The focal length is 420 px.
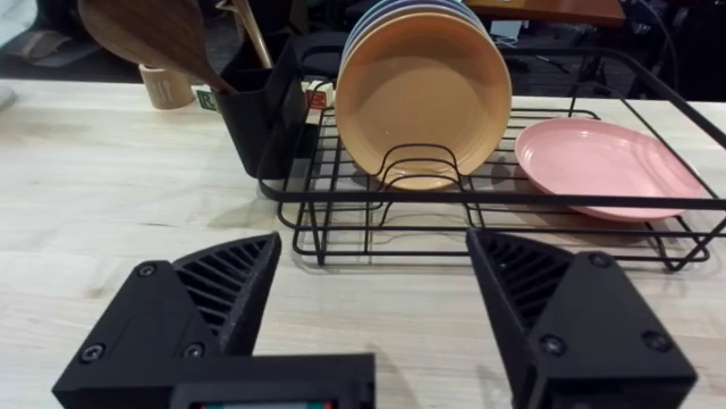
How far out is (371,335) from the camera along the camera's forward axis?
0.32 metres

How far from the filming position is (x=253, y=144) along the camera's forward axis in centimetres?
38.9

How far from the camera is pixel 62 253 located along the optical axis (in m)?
0.39

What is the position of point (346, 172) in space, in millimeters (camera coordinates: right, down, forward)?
(-25, -31, 483)

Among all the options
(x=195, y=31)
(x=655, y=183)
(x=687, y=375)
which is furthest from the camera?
(x=655, y=183)

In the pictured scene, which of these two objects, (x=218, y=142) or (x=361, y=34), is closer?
(x=361, y=34)

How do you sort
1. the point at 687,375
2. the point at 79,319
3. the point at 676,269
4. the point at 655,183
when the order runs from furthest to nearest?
1. the point at 655,183
2. the point at 676,269
3. the point at 79,319
4. the point at 687,375

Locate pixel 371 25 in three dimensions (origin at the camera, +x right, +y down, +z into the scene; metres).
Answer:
(0.003, -0.165, 0.395)

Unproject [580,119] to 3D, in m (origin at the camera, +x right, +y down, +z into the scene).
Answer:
(0.253, -0.094, 0.495)

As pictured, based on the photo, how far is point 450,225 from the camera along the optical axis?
1.357 ft

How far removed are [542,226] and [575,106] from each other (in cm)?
27.9

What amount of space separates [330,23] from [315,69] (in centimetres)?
109.3

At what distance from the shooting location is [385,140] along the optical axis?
0.45 m

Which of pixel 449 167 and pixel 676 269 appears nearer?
pixel 676 269

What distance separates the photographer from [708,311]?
1.107 ft

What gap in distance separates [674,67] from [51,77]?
2449 millimetres

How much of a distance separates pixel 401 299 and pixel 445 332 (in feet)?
0.15

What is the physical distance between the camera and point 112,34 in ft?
0.90

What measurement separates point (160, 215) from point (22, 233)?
12.9 cm

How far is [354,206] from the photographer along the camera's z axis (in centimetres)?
43.8

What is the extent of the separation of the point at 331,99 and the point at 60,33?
45.27 inches

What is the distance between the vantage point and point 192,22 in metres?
0.29

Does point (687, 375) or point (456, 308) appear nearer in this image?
point (687, 375)
